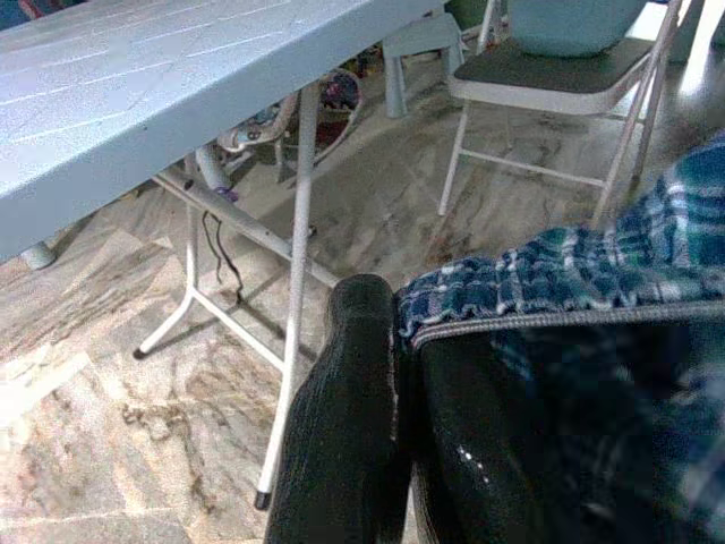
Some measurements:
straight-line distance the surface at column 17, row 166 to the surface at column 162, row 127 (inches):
3.9
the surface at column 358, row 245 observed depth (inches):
49.8
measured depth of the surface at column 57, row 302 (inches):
50.7
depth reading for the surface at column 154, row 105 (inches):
13.6
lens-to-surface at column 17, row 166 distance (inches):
12.5
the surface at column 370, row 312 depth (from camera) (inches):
3.1
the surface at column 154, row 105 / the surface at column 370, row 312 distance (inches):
13.4
